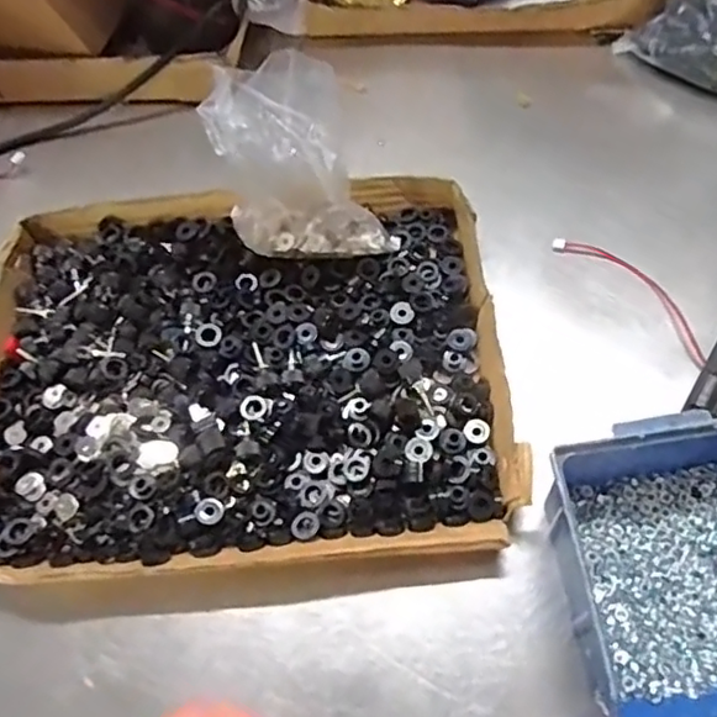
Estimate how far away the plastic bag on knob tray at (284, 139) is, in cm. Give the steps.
Edges: (274, 51), (351, 256)
True span ~ 13.4 cm
Span in the image = sqrt((351 - 274)**2 + (256 - 51)**2) = 219 px
Focal length ~ 690 px
Distance from the camera = focal length * true span / span in the image = 690 * 13.4 / 219 = 42.2 cm
